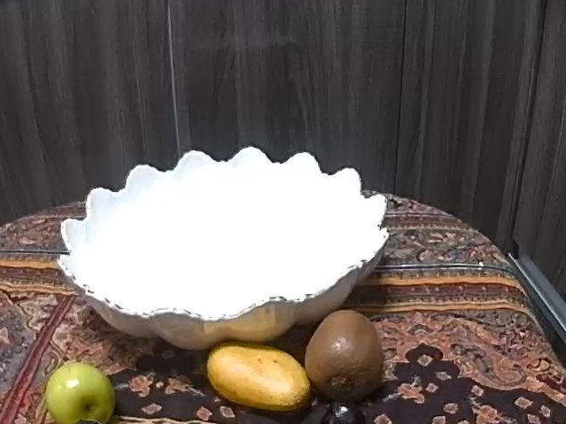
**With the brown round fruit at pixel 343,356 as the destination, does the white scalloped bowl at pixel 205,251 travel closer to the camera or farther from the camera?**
Closer

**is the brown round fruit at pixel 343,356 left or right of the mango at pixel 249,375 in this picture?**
Right

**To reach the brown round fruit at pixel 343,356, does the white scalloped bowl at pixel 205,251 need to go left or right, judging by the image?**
Right

